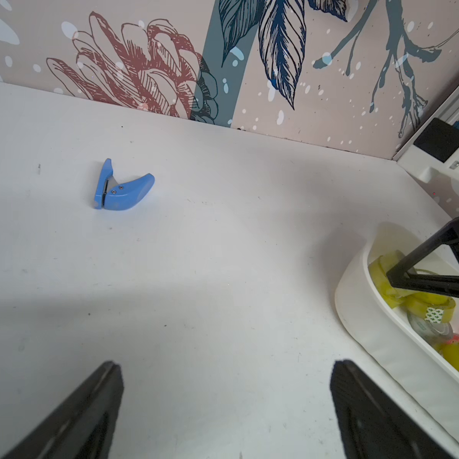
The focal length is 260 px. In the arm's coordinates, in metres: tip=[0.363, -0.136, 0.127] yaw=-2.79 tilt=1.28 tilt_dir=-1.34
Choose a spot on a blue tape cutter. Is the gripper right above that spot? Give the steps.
Blue tape cutter: at (116, 196)
Going straight down, the gripper lands at: (165, 429)
Offset right in the picture ~ -0.080 m
Offset up in the picture ~ 0.166 m
Picture right, in the arm's axes = (cos(yaw), sin(yaw)) = (cos(-2.79), sin(-2.79)) = (-0.939, -0.344)
Picture up, in the arm's axes = (-sin(yaw), cos(yaw)) = (0.344, -0.939)
Move = offset right * picture right + offset up * picture up = -0.080 * (-0.939, -0.344) + 0.166 * (0.344, -0.939) = (0.132, -0.128) m
Goal = tip + move = (0.363, -0.136) + (0.132, -0.128) = (0.495, -0.264) m
Length of the move = sqrt(0.132**2 + (-0.128)**2) = 0.184 m
Lined up (within 0.02 m)? 0.184 >= 0.02, so no
